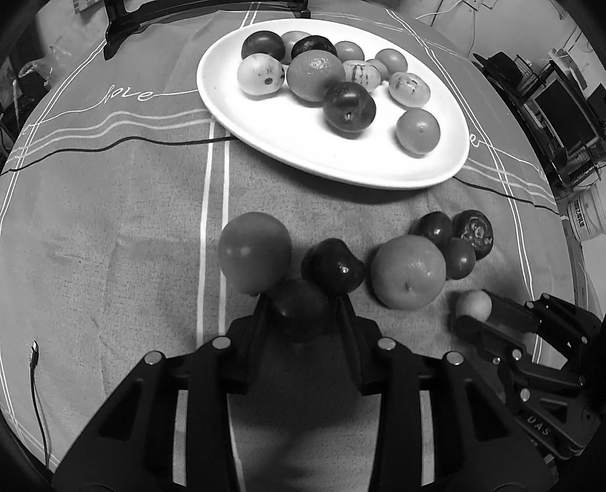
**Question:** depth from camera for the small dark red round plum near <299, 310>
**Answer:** about 4.1 inches

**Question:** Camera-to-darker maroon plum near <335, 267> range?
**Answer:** about 4.6 inches

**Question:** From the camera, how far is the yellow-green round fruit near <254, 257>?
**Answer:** about 4.0 inches

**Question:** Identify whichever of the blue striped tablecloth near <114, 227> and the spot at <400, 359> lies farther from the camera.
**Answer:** the blue striped tablecloth near <114, 227>

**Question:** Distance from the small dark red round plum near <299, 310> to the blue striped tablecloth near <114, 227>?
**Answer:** about 5.3 inches

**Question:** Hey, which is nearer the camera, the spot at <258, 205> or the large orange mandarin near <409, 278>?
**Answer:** the large orange mandarin near <409, 278>

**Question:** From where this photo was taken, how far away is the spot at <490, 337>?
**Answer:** about 3.7 inches

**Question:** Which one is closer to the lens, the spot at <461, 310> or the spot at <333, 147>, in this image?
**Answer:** the spot at <461, 310>

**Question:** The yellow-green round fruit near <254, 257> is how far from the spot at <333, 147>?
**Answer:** about 4.1 inches

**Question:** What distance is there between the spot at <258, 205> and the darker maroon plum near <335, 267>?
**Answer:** about 2.5 inches

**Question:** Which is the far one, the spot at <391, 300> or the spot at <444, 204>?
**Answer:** the spot at <444, 204>

